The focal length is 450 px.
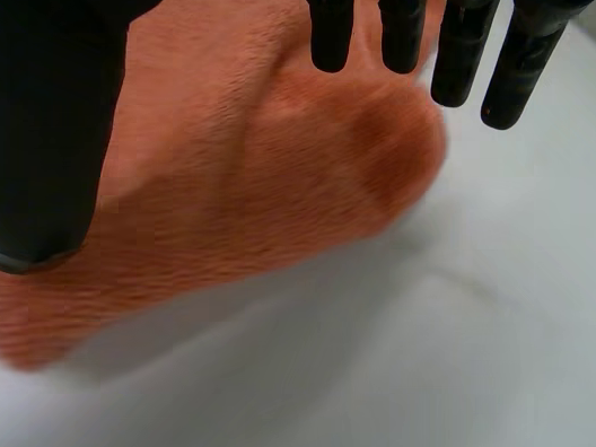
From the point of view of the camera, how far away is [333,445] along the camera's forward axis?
0.155 metres

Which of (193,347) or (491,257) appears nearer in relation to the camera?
(193,347)

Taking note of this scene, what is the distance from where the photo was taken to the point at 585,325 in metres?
0.241

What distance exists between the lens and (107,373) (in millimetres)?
144

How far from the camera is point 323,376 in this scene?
0.169m

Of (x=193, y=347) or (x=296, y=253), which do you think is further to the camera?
(x=296, y=253)

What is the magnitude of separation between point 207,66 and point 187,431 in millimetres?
197

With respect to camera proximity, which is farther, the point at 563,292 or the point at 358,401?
the point at 563,292

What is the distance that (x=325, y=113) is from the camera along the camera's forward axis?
264mm

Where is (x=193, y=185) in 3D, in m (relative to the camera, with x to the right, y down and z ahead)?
(-0.047, -0.017, 0.205)

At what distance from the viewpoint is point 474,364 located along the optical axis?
199 mm

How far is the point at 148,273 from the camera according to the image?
169mm

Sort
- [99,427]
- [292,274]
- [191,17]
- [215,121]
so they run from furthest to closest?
[191,17]
[215,121]
[292,274]
[99,427]

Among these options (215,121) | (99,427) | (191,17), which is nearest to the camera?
(99,427)

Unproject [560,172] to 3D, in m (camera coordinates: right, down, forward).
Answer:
(0.203, -0.040, 0.336)

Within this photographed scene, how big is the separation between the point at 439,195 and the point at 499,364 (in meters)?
0.101

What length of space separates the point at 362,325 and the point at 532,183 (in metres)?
0.197

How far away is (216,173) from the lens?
0.214 metres

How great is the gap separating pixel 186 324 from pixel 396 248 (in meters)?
0.111

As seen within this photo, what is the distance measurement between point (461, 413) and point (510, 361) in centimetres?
4.4

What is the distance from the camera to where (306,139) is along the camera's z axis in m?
0.248

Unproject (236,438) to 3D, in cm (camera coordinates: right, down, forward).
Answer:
(-2.0, 7.1, 14.6)

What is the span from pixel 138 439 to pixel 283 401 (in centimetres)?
4.9
